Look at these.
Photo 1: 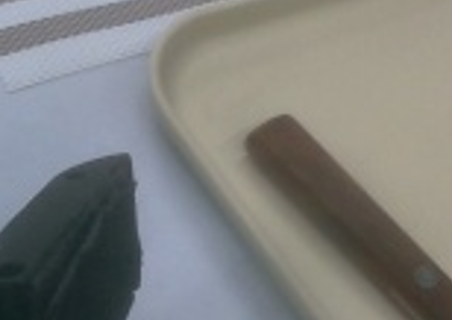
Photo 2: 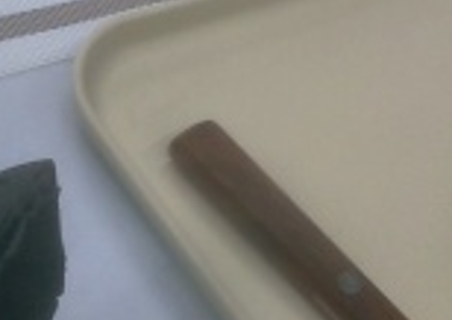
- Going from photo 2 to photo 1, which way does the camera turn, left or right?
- Left.
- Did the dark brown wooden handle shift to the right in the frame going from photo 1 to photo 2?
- No.
